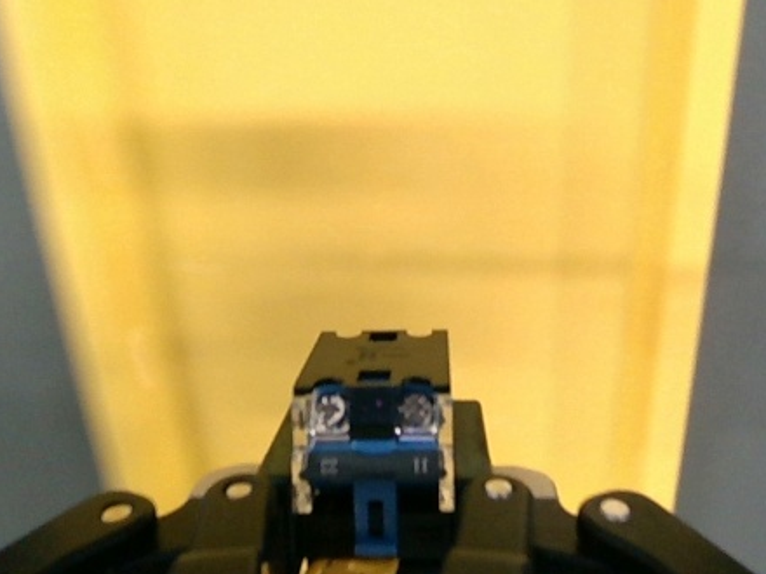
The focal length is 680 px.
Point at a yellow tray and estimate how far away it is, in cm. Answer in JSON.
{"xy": [369, 70], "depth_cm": 26.7}
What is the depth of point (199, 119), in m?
0.281
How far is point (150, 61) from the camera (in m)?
0.274
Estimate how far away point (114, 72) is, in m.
0.276
